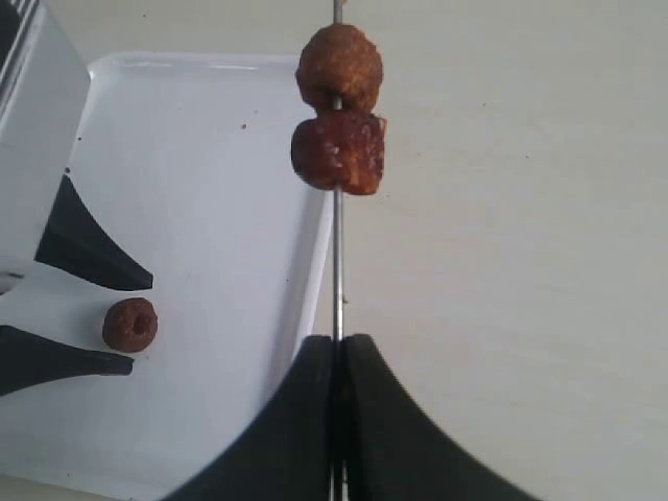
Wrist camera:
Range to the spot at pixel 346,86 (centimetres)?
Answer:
Estimated at 11.0 cm.
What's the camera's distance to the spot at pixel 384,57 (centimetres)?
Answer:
The spot at pixel 384,57 sits about 33.1 cm away.
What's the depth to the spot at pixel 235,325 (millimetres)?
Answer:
258 mm or so.
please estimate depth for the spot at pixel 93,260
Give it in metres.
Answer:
0.219 m.
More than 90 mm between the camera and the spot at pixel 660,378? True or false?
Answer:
true
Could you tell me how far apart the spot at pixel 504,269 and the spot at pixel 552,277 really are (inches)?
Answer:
~0.9 in
